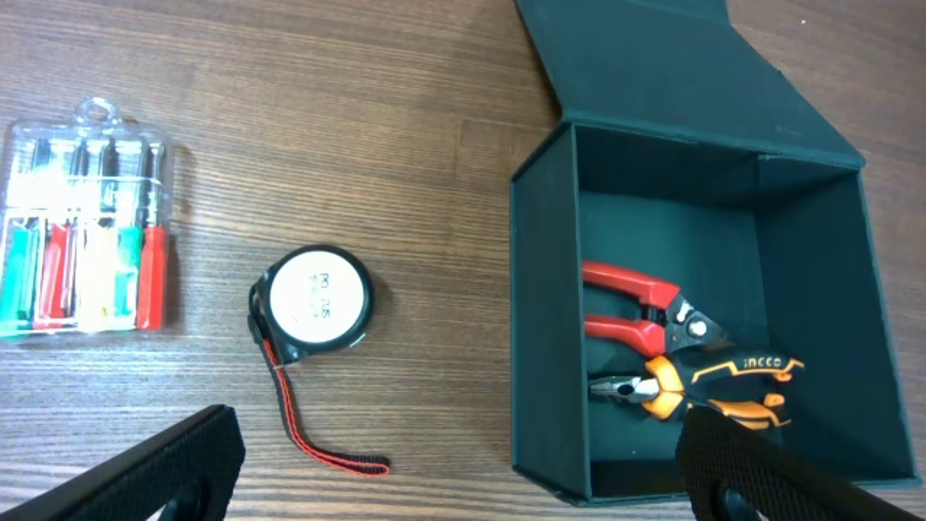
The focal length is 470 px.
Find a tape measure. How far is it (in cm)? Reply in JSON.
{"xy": [310, 301], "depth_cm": 22.7}
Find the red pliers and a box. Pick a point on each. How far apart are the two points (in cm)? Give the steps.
Red pliers: at (673, 327), depth ≈ 29.9 cm
Box: at (686, 183), depth ≈ 30.4 cm
Difference across the image ≈ 9.4 cm
Depth difference = 30.4 − 29.9 = 0.5 cm
Distance = √(difference across the image² + depth difference²) = √(9.4² + 0.5²) = 9.4 cm
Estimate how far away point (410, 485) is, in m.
0.253
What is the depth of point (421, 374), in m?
0.268
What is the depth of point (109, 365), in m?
0.230
